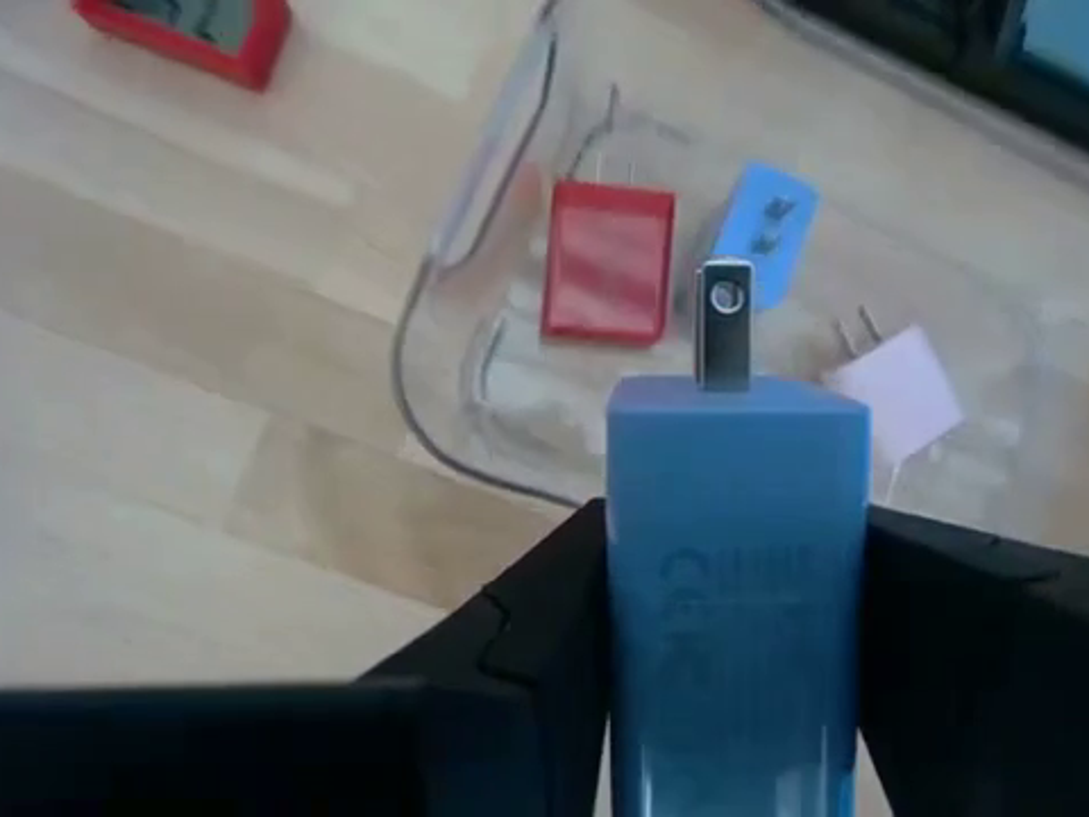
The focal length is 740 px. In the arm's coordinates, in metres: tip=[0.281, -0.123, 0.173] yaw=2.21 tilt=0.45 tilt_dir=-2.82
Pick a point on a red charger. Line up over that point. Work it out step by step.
Red charger: at (613, 223)
Going straight down, the gripper lands at: (724, 530)
Gap right in the image ≈ -0.002 m
Gap up in the image ≈ 0.094 m
Image right, in the arm's axes = (cos(yaw), sin(yaw)) = (cos(2.21), sin(2.21)) = (-0.597, 0.803)
Image up, in the arm's axes = (-sin(yaw), cos(yaw)) = (-0.803, -0.597)
Move = gap right * image right + gap up * image up = -0.002 * (-0.597, 0.803) + 0.094 * (-0.803, -0.597) = (-0.074, -0.058) m
New position = tip + move = (0.281, -0.123) + (-0.074, -0.058) = (0.207, -0.181) m
Distance to move = sqrt((-0.074)^2 + (-0.058)^2) = 0.094 m
Lined up already (within 0.02 m)? 0.094 >= 0.02, so no
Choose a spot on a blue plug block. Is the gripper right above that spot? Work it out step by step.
Blue plug block: at (733, 464)
Going straight down, the gripper lands at: (724, 530)
Gap right in the image ≈ -0.006 m
Gap up in the image ≈ 0.010 m
Image right, in the arm's axes = (cos(yaw), sin(yaw)) = (cos(2.21), sin(2.21)) = (-0.597, 0.803)
Image up, in the arm's axes = (-sin(yaw), cos(yaw)) = (-0.803, -0.597)
Move = gap right * image right + gap up * image up = -0.006 * (-0.597, 0.803) + 0.010 * (-0.803, -0.597) = (-0.004, -0.011) m
New position = tip + move = (0.281, -0.123) + (-0.004, -0.011) = (0.277, -0.134) m
Distance to move = sqrt((-0.004)^2 + (-0.011)^2) = 0.012 m
Lined up (within 0.02 m)? 0.012 < 0.02, so yes
